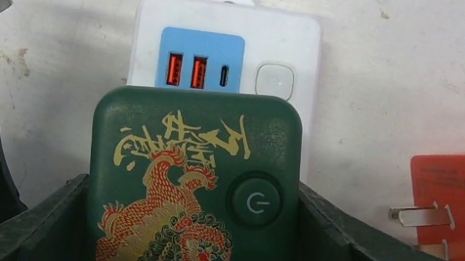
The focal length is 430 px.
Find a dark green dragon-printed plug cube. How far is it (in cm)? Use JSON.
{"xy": [192, 219], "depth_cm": 10.9}
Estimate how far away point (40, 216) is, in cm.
10.2
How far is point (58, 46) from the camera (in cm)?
22.2
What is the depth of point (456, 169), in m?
0.149
